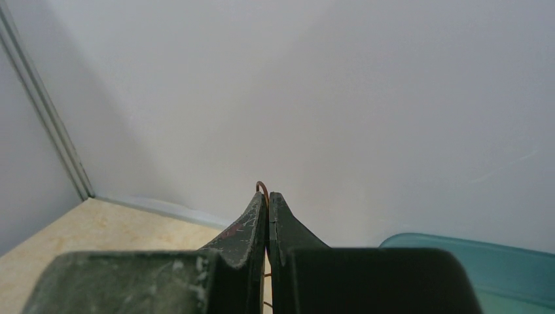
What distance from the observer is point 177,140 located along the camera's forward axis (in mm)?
637

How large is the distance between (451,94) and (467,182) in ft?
0.50

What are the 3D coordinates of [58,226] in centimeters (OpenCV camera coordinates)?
(-56.3, 17.4, 71.8)

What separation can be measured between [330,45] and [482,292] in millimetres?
504

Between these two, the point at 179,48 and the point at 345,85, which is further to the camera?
the point at 179,48

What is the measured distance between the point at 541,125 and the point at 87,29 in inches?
31.74

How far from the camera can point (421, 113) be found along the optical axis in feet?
1.41

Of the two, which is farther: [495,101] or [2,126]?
[2,126]

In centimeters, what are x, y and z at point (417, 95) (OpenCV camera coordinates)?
(20.8, -9.4, 42.0)

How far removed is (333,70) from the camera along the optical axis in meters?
0.45

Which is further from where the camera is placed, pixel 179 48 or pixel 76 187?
pixel 76 187

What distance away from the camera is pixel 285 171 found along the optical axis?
57.2 centimetres

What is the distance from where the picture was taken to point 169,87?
0.57 metres

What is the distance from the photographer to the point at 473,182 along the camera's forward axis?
45.2 centimetres

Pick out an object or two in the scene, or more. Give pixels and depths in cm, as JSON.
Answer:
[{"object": "teal tub", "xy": [472, 261], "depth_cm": 49.7}]

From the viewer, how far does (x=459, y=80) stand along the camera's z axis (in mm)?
391

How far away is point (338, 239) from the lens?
60.9 centimetres

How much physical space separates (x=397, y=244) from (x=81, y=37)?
29.77 inches
